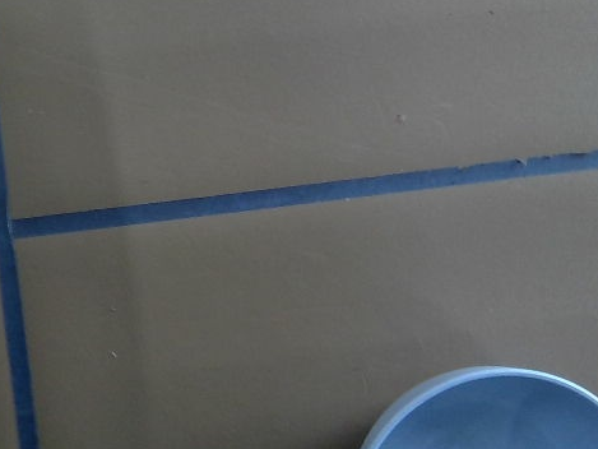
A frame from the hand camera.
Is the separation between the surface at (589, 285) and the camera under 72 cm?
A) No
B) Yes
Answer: B
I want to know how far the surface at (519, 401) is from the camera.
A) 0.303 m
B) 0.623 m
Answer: A
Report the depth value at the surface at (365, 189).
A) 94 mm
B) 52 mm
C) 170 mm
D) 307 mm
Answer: D
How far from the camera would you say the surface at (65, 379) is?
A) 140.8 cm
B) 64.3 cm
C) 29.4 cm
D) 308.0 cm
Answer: C
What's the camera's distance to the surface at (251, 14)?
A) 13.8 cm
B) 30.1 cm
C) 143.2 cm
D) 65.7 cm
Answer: B
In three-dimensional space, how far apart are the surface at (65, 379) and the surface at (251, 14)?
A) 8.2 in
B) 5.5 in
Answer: A
